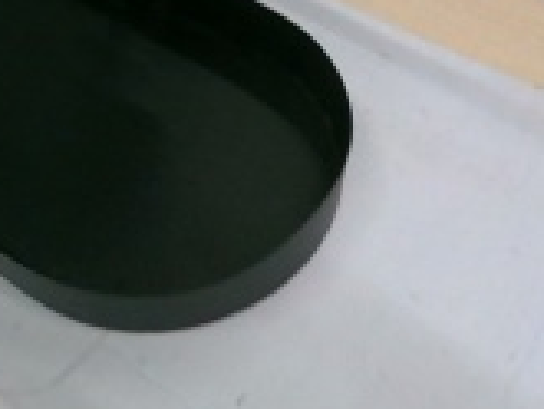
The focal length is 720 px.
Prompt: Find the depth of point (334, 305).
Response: 0.263 m

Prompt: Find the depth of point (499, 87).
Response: 0.325 m

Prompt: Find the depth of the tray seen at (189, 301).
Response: 0.239 m

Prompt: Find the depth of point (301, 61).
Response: 0.311 m

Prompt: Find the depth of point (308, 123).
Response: 0.310 m

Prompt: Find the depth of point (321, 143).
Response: 0.304 m

